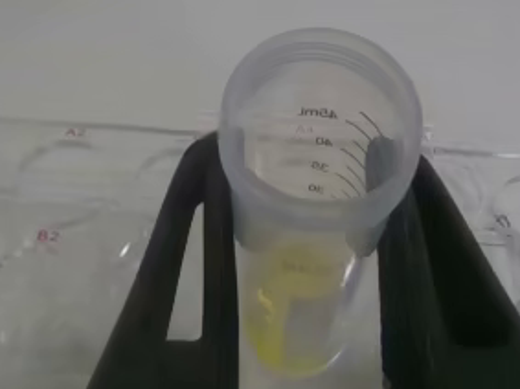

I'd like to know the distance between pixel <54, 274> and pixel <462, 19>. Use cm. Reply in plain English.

My estimate is 24.0 centimetres.

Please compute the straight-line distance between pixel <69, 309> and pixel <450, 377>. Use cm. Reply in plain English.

They're about 18.1 centimetres apart.

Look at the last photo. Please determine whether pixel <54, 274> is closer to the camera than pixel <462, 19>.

yes

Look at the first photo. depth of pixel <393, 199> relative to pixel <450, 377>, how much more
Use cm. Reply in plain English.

It's 2.3 centimetres deeper.

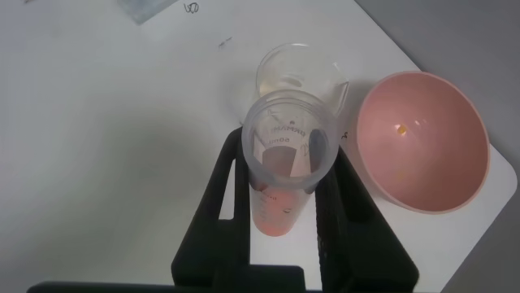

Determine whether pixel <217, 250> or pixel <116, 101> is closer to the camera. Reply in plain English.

Pixel <217, 250> is closer.

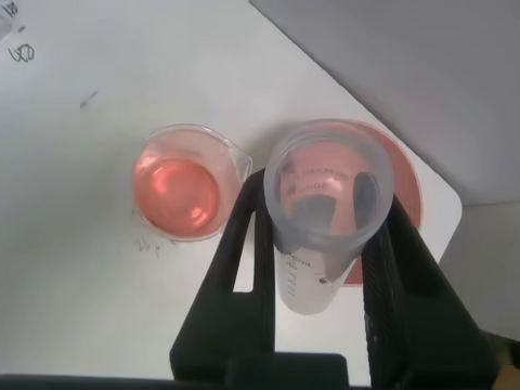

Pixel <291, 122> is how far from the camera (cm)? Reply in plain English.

It's roughly 38.0 centimetres from the lens.

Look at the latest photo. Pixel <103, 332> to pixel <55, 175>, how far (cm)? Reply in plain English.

roughly 14.0 centimetres

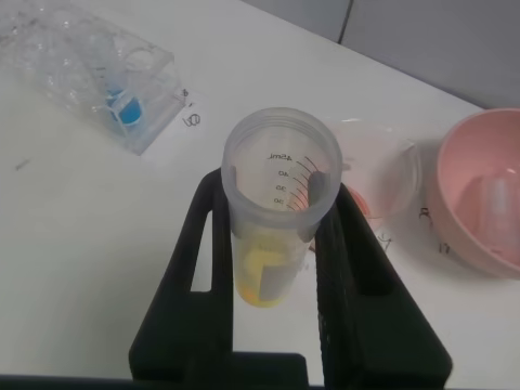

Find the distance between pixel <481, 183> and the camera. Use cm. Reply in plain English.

35.0 centimetres.

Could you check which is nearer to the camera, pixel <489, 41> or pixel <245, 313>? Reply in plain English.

Going with pixel <245, 313>.

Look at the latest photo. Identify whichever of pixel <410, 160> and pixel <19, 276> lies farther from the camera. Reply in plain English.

Pixel <410, 160>, by depth.

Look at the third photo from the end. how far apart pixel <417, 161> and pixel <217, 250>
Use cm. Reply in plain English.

Looks like 33.0 centimetres.

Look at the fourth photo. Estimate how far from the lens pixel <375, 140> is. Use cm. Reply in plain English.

Estimated at 38.5 centimetres.

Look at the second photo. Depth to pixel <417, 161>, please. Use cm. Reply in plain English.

Pixel <417, 161> sits about 32.5 centimetres away.

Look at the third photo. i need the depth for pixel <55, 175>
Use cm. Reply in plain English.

Approximately 31.3 centimetres.

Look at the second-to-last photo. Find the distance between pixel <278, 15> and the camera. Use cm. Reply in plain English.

Its depth is about 37.3 centimetres.

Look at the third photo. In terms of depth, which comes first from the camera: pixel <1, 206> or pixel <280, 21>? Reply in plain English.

Pixel <1, 206> is nearer.

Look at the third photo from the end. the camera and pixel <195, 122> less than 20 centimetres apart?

no

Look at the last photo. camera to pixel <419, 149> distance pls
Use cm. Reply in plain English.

38.2 centimetres.

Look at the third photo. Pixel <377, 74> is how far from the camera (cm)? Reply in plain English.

Maybe 35.4 centimetres.

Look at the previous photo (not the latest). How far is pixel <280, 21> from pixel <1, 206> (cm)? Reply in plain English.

My estimate is 31.4 centimetres.

